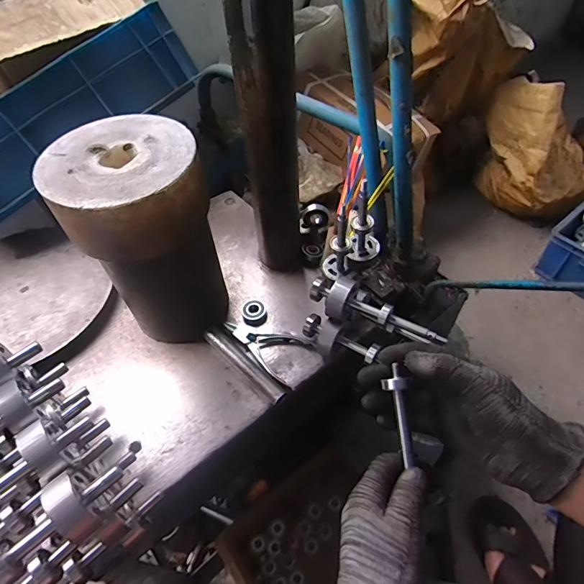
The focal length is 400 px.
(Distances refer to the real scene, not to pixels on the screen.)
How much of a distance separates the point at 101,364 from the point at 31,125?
35.8cm

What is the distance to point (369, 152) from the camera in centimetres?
60.1

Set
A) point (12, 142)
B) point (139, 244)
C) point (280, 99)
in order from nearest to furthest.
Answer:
point (139, 244), point (280, 99), point (12, 142)

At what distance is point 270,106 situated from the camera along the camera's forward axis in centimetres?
41.6

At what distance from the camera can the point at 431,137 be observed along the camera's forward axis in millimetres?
1077

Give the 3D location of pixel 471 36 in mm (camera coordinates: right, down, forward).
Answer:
(410, -584, 924)

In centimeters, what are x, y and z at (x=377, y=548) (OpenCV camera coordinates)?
(6.3, 19.1, 30.0)

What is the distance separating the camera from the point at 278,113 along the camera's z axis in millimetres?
431

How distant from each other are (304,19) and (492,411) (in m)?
1.003

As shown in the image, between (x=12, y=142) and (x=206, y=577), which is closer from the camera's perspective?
(x=12, y=142)

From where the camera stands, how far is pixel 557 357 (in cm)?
105.1

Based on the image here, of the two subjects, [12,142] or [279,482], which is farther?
[279,482]

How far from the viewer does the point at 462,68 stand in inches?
40.44

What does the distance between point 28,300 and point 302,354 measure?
15.78 inches

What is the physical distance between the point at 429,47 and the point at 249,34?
2.705 ft

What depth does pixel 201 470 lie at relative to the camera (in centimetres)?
80.0

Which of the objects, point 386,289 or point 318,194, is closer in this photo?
point 386,289

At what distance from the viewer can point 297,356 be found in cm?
53.4

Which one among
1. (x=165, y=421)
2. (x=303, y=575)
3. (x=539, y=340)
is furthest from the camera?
(x=539, y=340)

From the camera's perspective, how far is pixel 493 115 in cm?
115.2

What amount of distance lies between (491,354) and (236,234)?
703 mm

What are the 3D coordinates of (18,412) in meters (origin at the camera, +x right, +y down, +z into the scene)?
(-0.229, 0.101, 0.338)

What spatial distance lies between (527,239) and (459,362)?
113.9cm
